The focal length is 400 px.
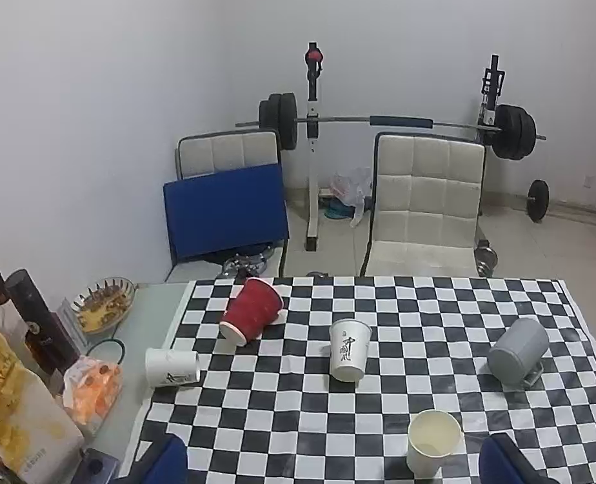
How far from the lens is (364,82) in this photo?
2231 millimetres

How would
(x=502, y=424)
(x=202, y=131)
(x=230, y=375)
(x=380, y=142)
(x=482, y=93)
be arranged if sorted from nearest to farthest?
(x=502, y=424) < (x=230, y=375) < (x=380, y=142) < (x=202, y=131) < (x=482, y=93)

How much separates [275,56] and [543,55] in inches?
64.68

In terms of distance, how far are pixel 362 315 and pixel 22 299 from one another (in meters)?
0.634

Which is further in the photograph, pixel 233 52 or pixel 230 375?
pixel 233 52

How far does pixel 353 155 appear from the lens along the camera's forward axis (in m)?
2.474

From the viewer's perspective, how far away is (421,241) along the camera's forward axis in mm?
1461

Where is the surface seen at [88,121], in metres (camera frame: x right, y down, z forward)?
(-0.536, -0.334, 0.898)

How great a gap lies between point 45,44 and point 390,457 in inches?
41.57

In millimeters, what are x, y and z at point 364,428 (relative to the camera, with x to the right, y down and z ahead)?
(101, 285, 560)

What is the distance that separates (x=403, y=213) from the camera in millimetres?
1445

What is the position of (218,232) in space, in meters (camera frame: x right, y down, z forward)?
(-0.296, -0.040, 1.472)

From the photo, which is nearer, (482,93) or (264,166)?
(264,166)

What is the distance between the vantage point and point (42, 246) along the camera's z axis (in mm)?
733

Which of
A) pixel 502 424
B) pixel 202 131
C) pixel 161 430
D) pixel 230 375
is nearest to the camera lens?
pixel 502 424

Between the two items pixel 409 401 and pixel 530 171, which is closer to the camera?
pixel 409 401

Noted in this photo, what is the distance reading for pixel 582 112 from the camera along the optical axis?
2121mm

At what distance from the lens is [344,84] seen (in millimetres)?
2253

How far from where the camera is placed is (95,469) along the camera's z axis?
1.672 ft

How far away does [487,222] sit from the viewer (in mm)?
2366

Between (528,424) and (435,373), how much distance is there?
19.0 centimetres

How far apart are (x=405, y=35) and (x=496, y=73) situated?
562 millimetres

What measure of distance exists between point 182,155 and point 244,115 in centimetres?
99.8
